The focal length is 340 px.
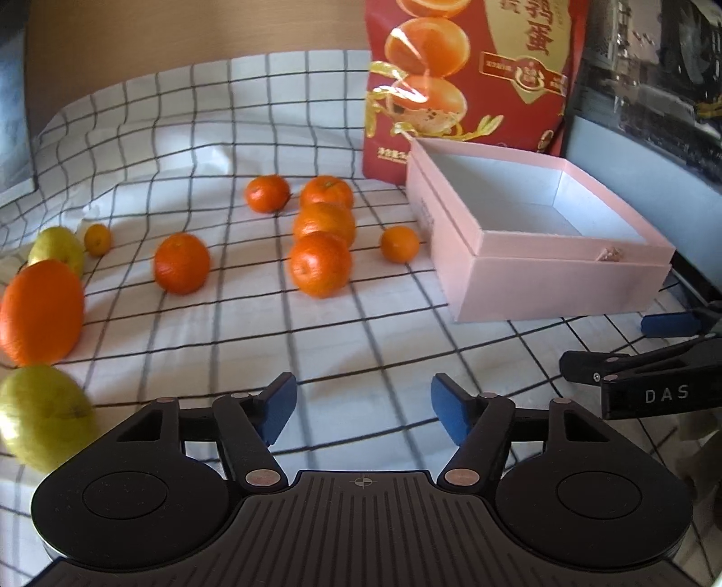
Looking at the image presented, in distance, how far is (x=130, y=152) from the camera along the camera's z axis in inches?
11.56

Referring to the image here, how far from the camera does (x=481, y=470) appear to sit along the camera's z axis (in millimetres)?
62

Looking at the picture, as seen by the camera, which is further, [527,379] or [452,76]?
[452,76]

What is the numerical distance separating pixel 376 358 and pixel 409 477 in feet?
0.427

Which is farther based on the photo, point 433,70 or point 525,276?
point 433,70

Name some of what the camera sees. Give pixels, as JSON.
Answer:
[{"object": "yellow-green pear-like fruit", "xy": [57, 246]}, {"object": "large orange", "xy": [42, 312]}]

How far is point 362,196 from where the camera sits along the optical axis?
1.175ft

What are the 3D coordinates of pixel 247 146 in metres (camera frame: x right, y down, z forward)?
(-0.125, -0.165, 0.327)

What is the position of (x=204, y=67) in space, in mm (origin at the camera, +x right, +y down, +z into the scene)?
(-189, -278, 303)

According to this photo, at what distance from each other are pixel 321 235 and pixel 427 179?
4.43 inches

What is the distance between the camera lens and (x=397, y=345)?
0.653 feet

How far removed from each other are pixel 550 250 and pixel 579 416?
5.20 inches

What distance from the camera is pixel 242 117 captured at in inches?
13.48

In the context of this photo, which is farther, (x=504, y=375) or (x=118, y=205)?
(x=118, y=205)

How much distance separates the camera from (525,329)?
0.210 metres

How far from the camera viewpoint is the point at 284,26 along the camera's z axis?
0.978 feet

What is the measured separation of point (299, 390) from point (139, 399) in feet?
0.318

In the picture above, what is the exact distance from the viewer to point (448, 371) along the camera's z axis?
7.24 inches
